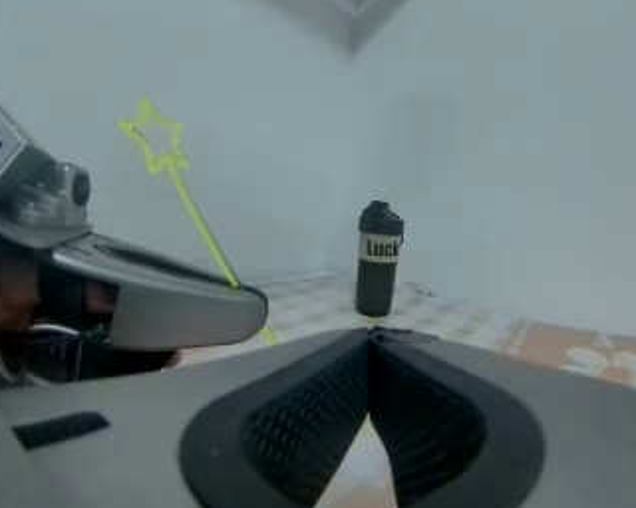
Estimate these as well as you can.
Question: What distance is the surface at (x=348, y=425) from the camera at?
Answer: about 3.9 in

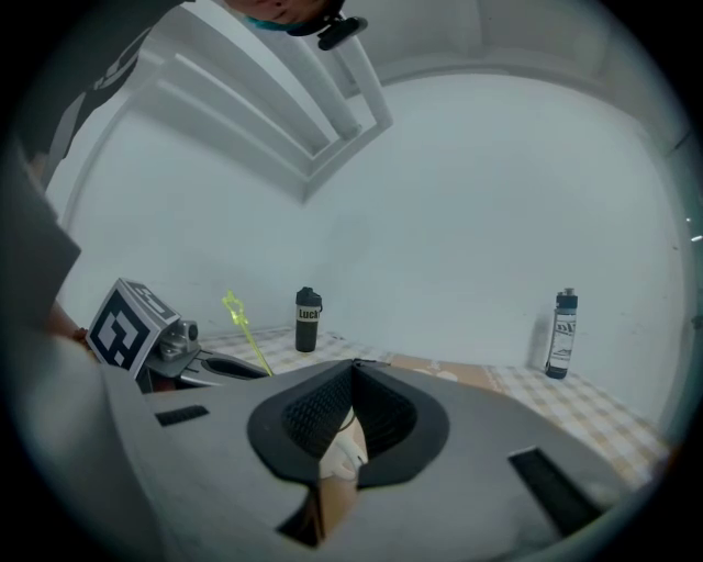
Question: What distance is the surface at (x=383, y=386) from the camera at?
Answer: about 2.7 in

